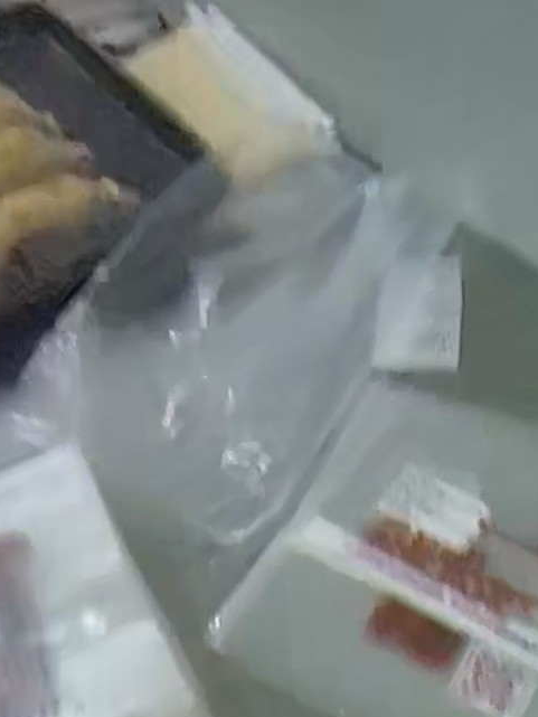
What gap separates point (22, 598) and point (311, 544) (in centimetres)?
14.2

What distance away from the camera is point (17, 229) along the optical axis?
56.3 centimetres

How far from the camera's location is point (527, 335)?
1.669 feet

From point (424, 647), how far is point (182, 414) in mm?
196

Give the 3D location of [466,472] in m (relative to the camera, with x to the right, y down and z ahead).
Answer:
(0.108, 0.062, 0.464)

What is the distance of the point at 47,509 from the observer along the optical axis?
45.2cm

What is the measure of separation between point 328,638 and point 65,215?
32.7 cm

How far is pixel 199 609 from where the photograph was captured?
41.8 cm

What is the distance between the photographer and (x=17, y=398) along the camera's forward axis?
510 mm

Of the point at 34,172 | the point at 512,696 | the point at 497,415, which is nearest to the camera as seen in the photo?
the point at 512,696

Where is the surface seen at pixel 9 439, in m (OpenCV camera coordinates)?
(-0.143, 0.045, 0.488)

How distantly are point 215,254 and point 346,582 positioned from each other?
255mm

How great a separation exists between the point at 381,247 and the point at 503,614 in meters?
0.251

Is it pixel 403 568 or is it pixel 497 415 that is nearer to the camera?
pixel 403 568

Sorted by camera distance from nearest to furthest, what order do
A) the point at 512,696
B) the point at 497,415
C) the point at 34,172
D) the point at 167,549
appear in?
the point at 512,696 → the point at 167,549 → the point at 497,415 → the point at 34,172

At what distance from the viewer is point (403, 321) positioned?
519 millimetres

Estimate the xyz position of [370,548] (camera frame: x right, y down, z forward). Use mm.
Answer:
(51, 96, 428)

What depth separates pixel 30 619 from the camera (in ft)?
1.318

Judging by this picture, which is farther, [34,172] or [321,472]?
[34,172]

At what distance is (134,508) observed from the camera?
1.511 feet

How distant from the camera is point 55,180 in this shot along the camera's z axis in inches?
23.55

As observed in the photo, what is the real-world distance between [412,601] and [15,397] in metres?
0.256

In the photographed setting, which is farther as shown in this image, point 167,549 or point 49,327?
point 49,327
